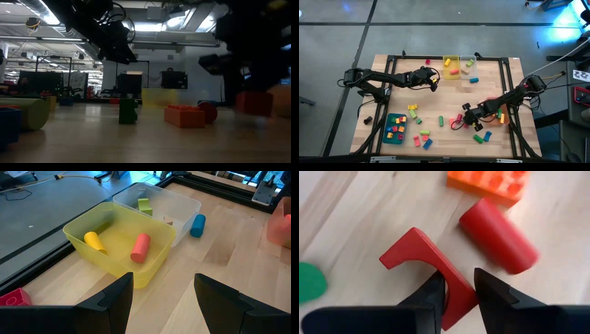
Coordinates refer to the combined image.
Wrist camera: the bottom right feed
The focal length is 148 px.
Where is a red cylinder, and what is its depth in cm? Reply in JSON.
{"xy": [498, 236], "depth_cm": 10.7}
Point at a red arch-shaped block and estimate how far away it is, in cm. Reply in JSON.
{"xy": [421, 252], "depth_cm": 8.5}
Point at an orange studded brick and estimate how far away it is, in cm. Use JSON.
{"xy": [490, 182], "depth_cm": 11.8}
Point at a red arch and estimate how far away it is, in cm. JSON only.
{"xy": [457, 302], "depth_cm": 8.9}
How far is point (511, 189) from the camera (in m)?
0.118
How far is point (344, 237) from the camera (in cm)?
12.4
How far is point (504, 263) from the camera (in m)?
0.112
